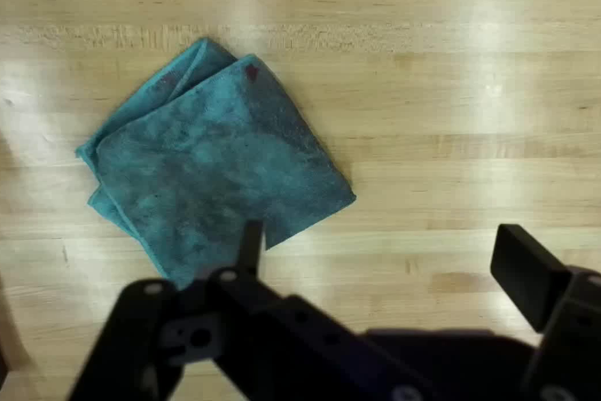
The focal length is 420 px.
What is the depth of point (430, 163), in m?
0.434
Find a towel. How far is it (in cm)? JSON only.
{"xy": [205, 158], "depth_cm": 40.4}
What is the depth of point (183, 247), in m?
0.423
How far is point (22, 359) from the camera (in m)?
0.496
